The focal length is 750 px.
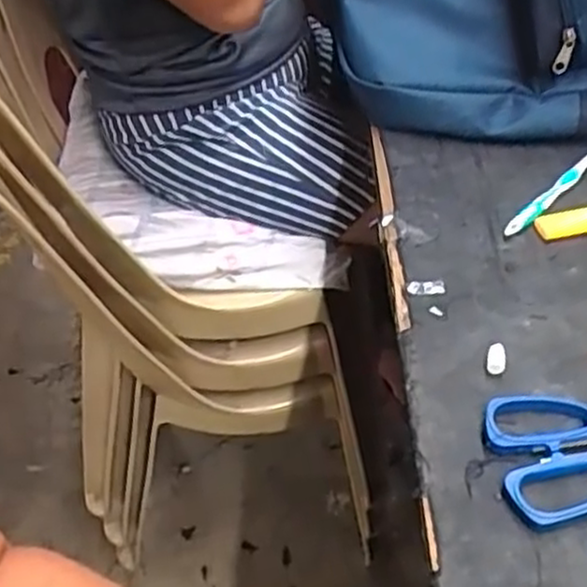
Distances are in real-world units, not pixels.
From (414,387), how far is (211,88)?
475 mm

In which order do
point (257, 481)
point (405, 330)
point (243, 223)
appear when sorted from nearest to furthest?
point (405, 330) → point (243, 223) → point (257, 481)

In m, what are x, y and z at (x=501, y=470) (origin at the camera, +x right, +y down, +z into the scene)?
(0.124, 0.104, 0.452)

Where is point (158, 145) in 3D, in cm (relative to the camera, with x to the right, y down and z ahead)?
(-15.2, -16.7, 84.5)

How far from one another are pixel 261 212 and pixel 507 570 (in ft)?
1.77

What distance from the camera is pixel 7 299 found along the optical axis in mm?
1849

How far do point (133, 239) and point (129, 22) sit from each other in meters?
0.23

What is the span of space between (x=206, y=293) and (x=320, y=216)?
0.16 m

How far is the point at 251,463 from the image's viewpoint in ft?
4.74

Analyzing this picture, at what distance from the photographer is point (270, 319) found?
0.87 m

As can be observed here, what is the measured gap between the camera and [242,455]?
145.1 centimetres

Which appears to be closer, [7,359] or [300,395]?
[300,395]

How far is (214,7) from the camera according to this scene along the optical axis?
699mm

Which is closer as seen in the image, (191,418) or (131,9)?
(131,9)

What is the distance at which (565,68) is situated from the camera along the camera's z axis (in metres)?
0.66

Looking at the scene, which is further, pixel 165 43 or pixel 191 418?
pixel 191 418

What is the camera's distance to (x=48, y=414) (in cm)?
152.3

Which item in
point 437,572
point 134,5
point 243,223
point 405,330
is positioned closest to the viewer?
point 437,572

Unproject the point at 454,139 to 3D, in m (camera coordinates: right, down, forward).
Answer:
(0.152, -0.146, 0.693)

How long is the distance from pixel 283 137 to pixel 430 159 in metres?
0.21

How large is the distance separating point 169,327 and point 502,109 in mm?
442

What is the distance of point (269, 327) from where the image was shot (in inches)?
34.65

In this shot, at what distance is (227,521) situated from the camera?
1.40 meters
